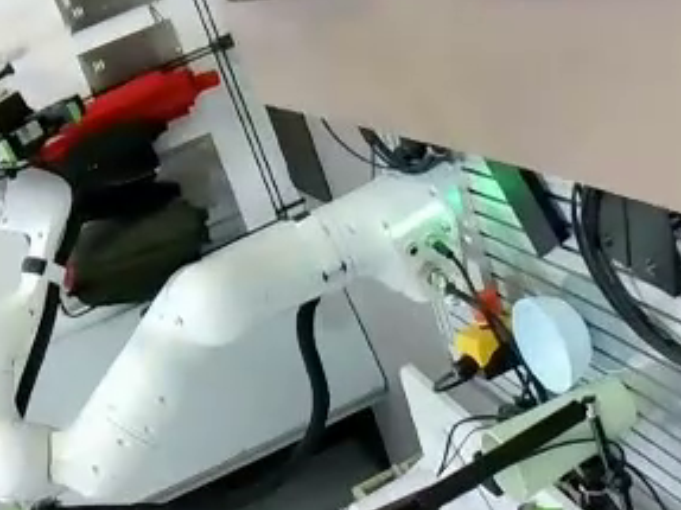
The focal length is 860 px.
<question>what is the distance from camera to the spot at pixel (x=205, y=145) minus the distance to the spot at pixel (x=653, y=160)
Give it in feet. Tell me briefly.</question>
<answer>Roughly 13.4 ft farther from the camera.</answer>
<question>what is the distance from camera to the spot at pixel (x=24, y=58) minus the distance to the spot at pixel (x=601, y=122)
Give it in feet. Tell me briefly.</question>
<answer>Roughly 11.7 ft farther from the camera.</answer>
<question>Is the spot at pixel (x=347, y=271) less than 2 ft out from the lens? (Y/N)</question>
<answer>N</answer>
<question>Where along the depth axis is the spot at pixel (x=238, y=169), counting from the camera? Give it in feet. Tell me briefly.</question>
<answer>Looks like 15.3 ft.</answer>
